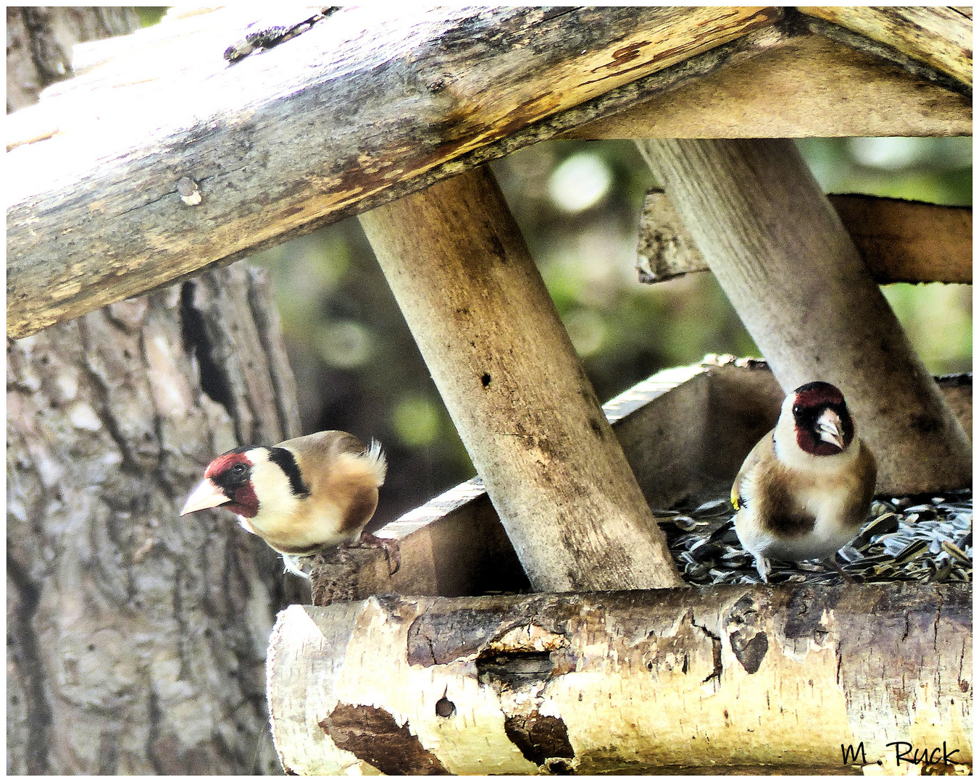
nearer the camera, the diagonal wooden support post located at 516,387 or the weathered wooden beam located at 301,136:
the weathered wooden beam
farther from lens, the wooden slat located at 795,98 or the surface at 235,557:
the surface at 235,557
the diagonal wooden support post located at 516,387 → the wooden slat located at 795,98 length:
204 mm
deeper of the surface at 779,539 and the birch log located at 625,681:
the surface at 779,539
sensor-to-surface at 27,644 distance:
1014 mm
